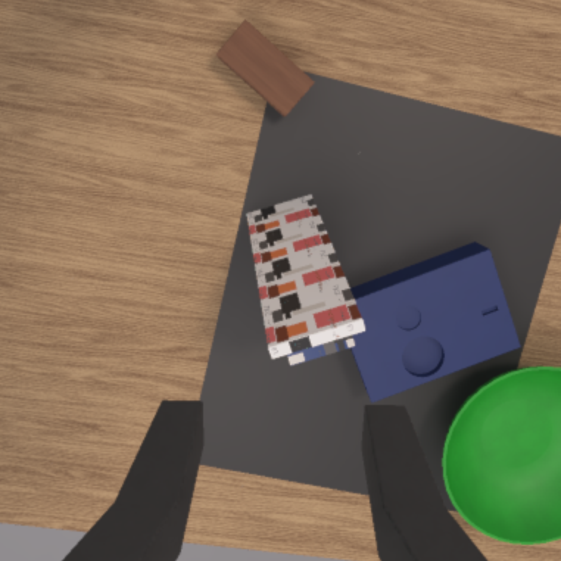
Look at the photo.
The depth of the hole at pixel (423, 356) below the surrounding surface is 8 millimeters.
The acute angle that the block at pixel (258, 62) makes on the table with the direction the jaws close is 40 deg.
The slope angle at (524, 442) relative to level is 0 deg.
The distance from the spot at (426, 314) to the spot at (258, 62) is 267 millimeters.
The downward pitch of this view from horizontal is 76 deg.
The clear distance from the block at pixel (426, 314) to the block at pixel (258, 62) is 173 millimeters.
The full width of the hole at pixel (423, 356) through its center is 39 millimeters.
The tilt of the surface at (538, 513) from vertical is 39 deg.
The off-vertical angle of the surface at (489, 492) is 51 deg.
